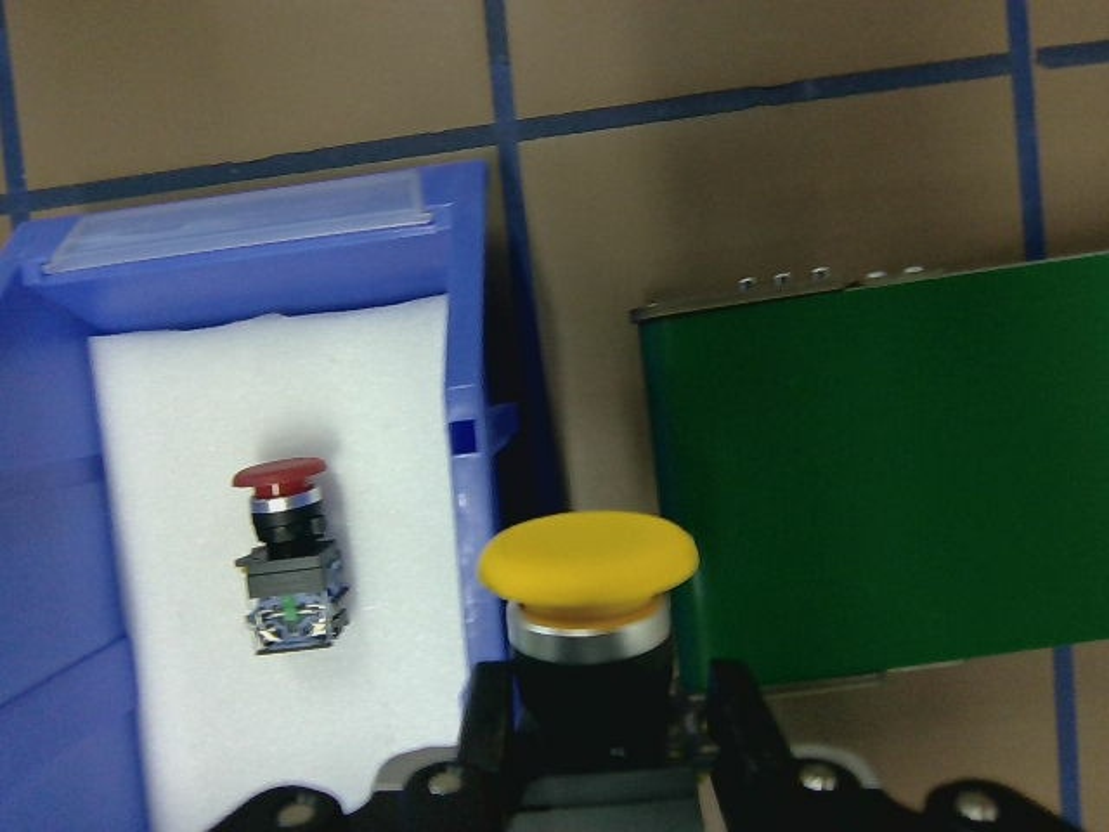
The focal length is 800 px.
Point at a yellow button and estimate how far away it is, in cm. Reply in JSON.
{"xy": [595, 564], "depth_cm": 14.0}
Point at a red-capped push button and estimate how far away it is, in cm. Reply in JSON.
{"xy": [283, 477], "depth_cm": 32.5}
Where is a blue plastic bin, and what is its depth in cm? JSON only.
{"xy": [390, 238], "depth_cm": 31.7}
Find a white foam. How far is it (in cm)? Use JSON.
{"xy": [340, 389], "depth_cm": 35.8}
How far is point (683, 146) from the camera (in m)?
0.378
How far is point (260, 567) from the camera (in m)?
0.332
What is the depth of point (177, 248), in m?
0.322
